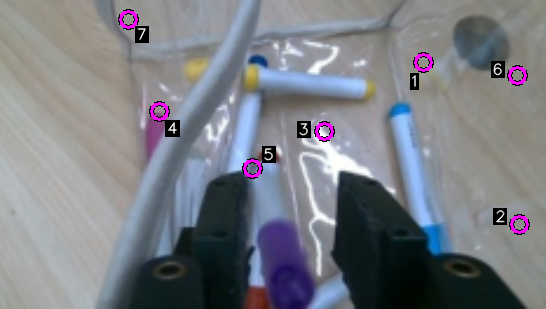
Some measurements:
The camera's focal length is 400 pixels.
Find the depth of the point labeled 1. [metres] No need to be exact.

0.31

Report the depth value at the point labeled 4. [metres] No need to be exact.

0.27

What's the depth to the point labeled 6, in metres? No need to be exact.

0.32

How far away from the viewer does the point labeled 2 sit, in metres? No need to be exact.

0.29

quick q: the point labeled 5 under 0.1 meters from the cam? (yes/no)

No.

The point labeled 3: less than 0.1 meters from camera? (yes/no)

No.

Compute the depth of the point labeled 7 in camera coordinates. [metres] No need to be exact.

0.29

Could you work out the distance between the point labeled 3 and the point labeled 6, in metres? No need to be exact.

0.17

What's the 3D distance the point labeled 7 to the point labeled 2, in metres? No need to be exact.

0.32

